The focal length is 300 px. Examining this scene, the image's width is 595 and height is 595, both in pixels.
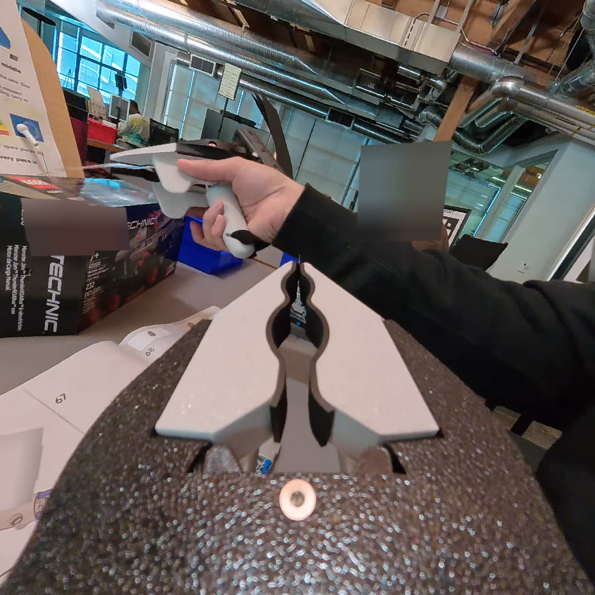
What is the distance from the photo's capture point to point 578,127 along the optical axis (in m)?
2.946

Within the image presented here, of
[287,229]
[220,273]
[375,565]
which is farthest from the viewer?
[220,273]

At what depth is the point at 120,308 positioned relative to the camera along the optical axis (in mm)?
398

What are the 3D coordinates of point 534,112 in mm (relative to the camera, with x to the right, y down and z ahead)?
(2410, -1880, 2993)

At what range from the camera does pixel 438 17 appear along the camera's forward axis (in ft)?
10.781

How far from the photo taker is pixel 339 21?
3.057 m

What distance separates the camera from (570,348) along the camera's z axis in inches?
12.48

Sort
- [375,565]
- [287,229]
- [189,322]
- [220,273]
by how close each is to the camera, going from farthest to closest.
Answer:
[220,273] > [189,322] > [287,229] > [375,565]

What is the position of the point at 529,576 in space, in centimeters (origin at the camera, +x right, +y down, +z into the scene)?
(3.3, 4.0, 4.2)

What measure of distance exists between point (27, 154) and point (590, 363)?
0.664 metres

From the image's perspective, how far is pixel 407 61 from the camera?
326.1cm

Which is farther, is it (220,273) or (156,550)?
(220,273)

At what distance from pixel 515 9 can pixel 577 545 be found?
4.117m

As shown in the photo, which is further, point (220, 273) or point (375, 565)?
point (220, 273)

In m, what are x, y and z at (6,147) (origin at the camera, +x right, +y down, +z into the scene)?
(-0.322, -0.166, 0.328)

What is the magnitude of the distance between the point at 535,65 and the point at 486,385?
452.8 cm

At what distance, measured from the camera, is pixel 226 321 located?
0.317 ft

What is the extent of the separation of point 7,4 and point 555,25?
4.839m

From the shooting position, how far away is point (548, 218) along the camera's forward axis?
347.6cm

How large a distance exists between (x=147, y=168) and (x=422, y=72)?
434.1cm

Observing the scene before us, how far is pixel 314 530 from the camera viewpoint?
0.047 metres

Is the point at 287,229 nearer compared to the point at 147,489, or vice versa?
the point at 147,489

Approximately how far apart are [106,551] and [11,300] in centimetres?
33.0
